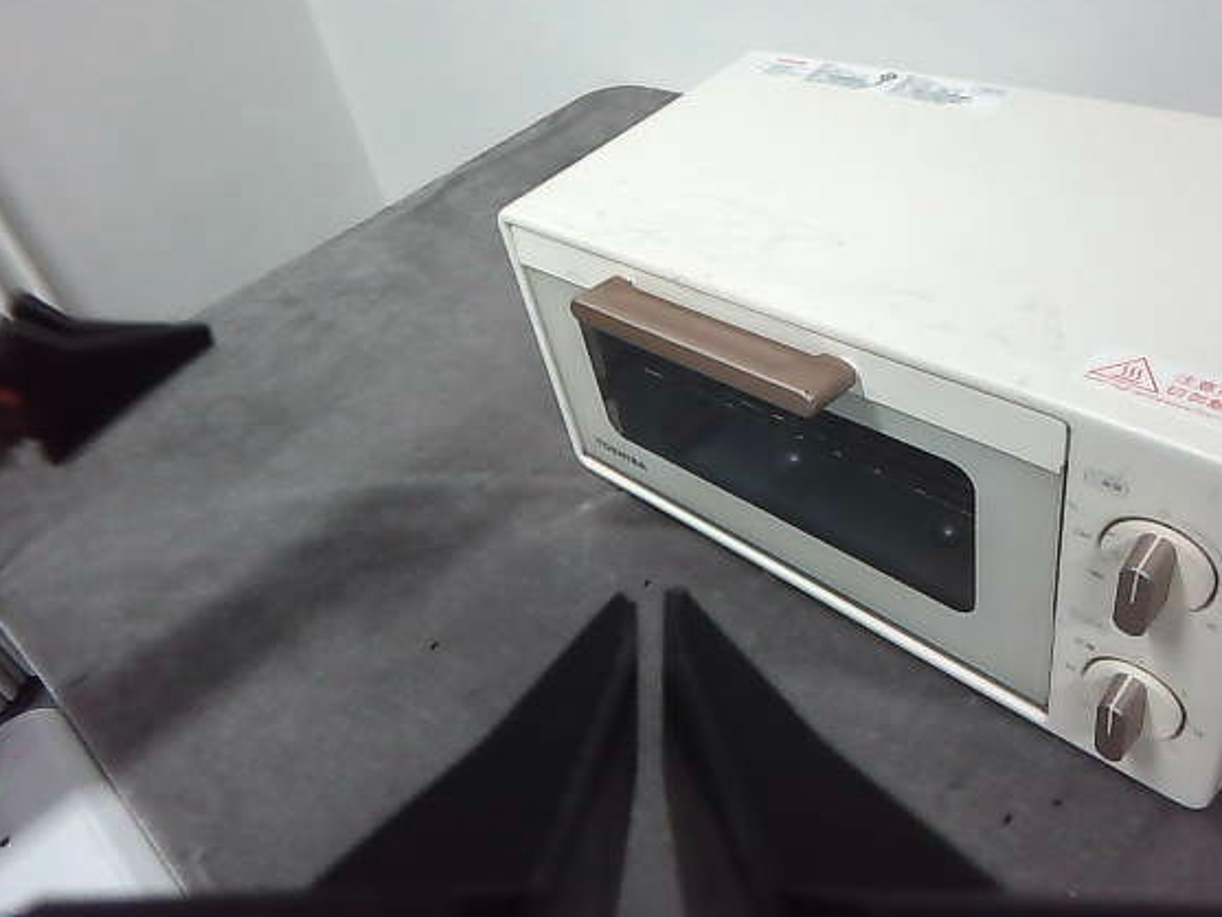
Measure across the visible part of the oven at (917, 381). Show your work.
Real span ≈ 27.6 cm
Edge pixels: (881, 636), (960, 82)
Span in pixels = √((960 - 881)² + (636 - 82)²) = 560 px
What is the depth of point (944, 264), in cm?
38.6
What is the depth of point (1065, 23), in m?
0.732
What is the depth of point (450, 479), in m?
0.651
